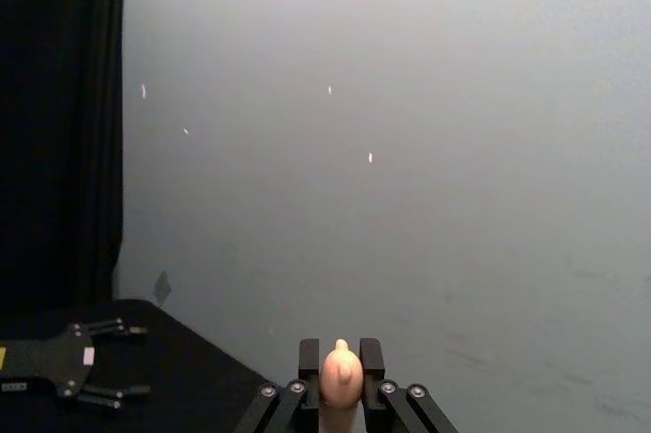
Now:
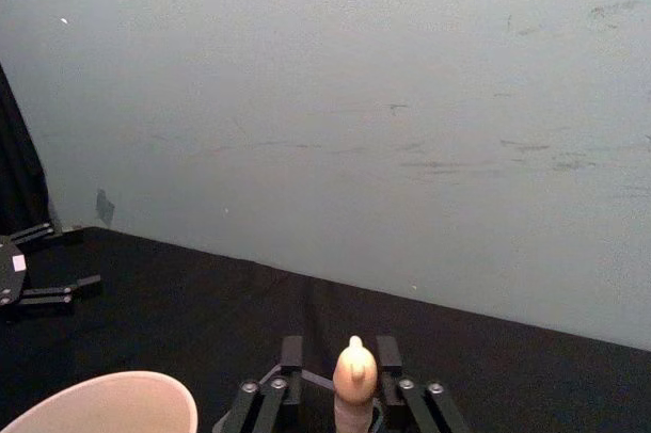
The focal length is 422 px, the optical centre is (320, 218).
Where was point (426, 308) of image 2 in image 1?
out of view
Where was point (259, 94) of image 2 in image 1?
[331, 244]
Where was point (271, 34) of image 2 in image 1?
[355, 200]
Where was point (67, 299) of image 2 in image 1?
[117, 404]
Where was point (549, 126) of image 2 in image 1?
[595, 365]
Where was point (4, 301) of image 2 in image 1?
[67, 393]
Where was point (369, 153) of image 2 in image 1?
[418, 328]
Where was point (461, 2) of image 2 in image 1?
[528, 231]
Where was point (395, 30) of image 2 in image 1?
[464, 233]
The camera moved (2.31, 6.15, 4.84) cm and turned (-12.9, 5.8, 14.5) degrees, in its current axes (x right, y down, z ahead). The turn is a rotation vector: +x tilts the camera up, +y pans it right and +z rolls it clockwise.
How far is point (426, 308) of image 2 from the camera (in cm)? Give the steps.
In image 1: out of view, so can't triangulate
Estimated depth: about 45.9 cm
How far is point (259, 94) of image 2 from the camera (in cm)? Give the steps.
In image 1: (331, 244)
Lens distortion: small
Corrected for the turn = (331, 244) rotated by (12.9, -5.8, -14.5) degrees = (282, 151)
Parallax in y = 151 - 94 = 57 px
Pixels from centre = 151 - 218 = -67 px
Depth = (focal length * move down - pixels from centre * move ahead) / parallax = (422 * 6.15 - (-67) * 4.84) / 57 = (2595.3 - (-324.28)) / 57 = 2919.58 / 57 = 51.2 cm
